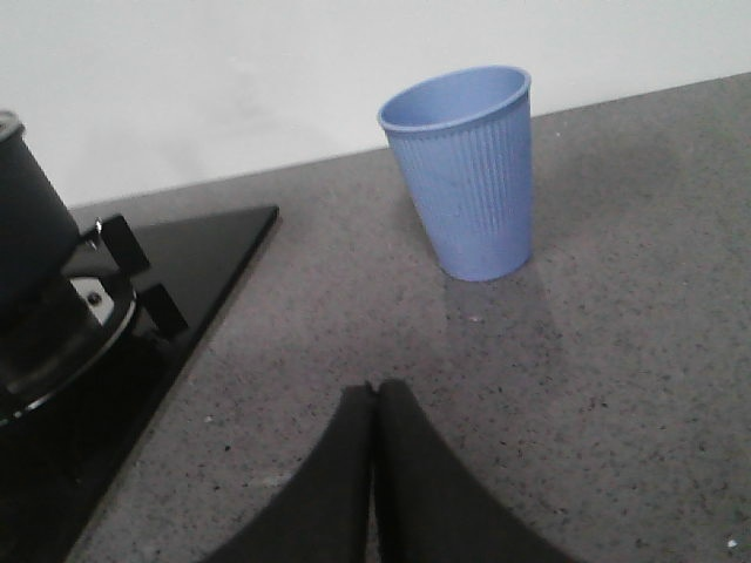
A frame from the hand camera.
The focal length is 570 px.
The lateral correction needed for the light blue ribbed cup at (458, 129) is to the right.
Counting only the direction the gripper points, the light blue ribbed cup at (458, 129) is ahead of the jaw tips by 0.178 m.
